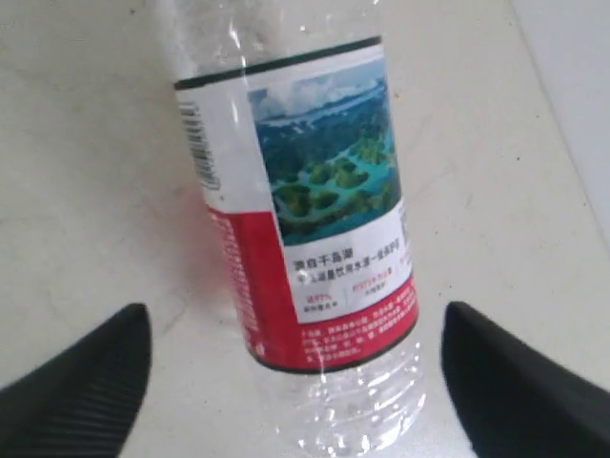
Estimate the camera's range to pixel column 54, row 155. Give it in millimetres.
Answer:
151 mm
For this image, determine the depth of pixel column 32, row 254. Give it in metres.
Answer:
0.152 m
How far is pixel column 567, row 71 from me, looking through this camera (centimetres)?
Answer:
25.9 cm
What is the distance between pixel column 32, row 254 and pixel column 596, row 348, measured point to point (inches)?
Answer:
13.6 in
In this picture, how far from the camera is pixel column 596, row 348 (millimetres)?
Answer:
325 mm
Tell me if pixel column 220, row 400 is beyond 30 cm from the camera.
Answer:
nope
